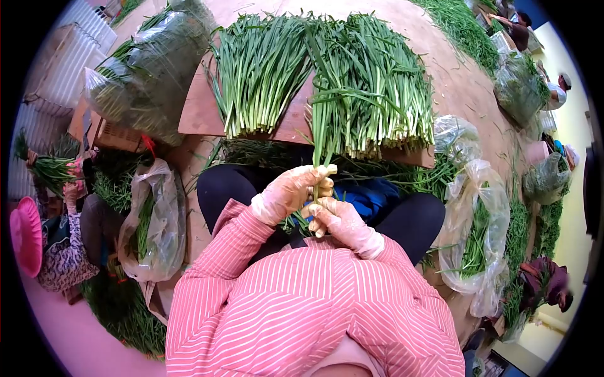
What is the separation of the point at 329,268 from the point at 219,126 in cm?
44.1

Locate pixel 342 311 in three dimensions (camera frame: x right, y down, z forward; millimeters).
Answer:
(42, 132, 179)

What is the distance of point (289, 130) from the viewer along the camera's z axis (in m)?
0.477

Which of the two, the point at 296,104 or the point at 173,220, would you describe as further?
the point at 173,220

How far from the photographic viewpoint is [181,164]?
0.812 metres

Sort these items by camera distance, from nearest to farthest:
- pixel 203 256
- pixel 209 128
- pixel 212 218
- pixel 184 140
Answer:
1. pixel 203 256
2. pixel 212 218
3. pixel 209 128
4. pixel 184 140

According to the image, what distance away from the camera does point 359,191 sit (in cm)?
54.7

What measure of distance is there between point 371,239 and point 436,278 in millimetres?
932

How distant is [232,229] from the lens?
1.006 ft

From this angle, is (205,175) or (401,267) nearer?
(401,267)

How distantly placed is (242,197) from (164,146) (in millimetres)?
815

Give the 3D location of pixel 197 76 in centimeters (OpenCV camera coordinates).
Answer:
(-33.6, -36.3, 46.1)

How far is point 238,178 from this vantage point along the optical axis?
40.1 cm

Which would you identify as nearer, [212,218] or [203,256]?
[203,256]

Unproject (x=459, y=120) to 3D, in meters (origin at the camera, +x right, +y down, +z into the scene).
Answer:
(0.670, -0.306, 0.592)

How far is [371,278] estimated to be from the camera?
259 millimetres

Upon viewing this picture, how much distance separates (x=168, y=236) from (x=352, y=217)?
803 mm

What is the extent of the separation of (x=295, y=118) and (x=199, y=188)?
29.0 centimetres

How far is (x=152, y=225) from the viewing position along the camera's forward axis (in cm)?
63.8

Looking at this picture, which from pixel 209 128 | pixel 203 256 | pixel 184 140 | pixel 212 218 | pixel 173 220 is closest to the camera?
pixel 203 256

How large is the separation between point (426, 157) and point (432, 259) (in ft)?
2.116

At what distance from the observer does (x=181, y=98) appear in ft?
1.923

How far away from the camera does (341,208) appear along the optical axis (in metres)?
0.331
